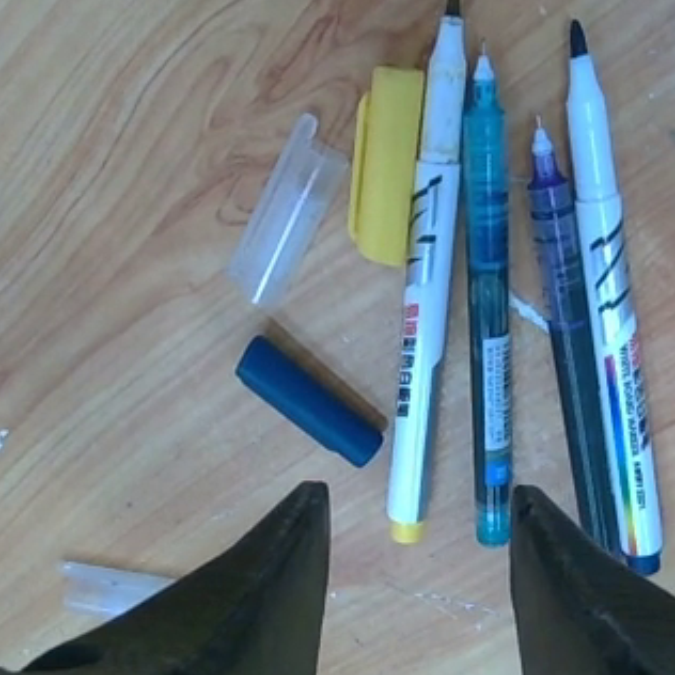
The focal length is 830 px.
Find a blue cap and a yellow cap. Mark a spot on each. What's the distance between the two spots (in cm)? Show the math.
Blue cap: at (268, 370), depth ≈ 20.4 cm
Yellow cap: at (391, 107), depth ≈ 17.6 cm
Offset across the image ≈ 6.3 cm
Depth offset = 20.4 - 17.6 = 2.8 cm
Total distance = sqrt(offset across the image^2 + depth offset^2) = sqrt(6.3^2 + 2.8^2) = 6.9 cm
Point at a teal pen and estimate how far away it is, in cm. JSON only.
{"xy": [485, 129], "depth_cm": 17.6}
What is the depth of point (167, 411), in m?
0.225
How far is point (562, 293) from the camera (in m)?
0.188
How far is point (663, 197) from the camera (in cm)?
18.4
